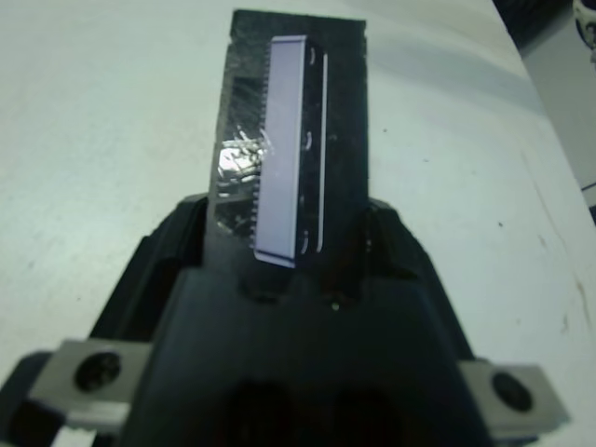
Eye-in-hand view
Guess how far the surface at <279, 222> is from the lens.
around 9.1 cm
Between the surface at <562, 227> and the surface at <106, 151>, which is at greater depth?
the surface at <562, 227>
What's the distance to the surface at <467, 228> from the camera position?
around 14.8 cm
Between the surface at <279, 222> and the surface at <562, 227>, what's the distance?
around 20.1 cm
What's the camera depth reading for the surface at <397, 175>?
around 15.0 cm
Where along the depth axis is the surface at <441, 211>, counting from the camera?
around 14.8 cm
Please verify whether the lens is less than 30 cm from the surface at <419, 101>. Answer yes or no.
yes
